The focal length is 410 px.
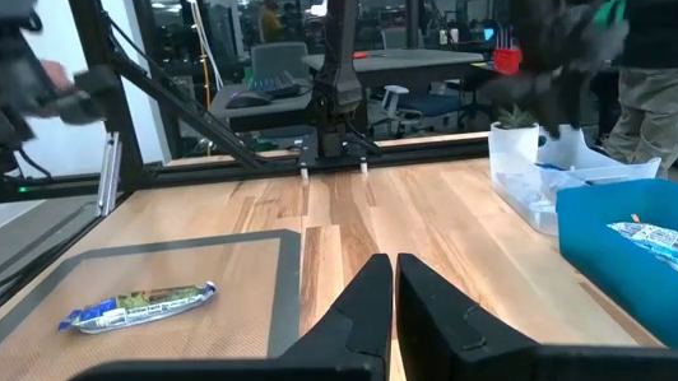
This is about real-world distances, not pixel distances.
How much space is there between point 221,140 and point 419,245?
448 mm

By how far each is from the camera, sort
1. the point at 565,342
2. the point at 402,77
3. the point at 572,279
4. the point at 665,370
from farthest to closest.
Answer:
the point at 402,77 → the point at 572,279 → the point at 565,342 → the point at 665,370

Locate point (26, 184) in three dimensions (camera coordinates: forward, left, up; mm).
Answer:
(794, 591, 12)

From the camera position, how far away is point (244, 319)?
0.39m

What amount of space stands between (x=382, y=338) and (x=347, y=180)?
2.171 feet

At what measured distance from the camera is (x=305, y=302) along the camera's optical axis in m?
0.40

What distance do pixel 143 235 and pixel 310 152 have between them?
33.6 centimetres

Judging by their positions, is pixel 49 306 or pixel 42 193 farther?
pixel 42 193

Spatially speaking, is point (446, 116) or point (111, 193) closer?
point (111, 193)

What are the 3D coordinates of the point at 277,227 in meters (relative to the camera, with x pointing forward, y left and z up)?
(0.570, 0.084, -0.051)

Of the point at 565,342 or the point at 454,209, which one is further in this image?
the point at 454,209

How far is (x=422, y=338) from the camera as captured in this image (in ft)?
0.24

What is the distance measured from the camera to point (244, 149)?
77.7cm

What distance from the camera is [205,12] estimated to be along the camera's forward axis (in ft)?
11.29

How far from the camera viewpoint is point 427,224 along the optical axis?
533 millimetres

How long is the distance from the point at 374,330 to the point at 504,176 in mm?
597

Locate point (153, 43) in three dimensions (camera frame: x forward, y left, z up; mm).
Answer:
(3542, 1559, 1233)

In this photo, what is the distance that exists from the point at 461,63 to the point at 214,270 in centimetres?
95.4

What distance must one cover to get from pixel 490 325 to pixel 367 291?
0.079 feet

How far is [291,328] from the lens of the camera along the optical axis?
1.205ft

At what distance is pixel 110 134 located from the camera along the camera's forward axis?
0.73 metres

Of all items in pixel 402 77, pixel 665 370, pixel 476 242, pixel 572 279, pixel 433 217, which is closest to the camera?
pixel 665 370

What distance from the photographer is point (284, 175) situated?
778mm
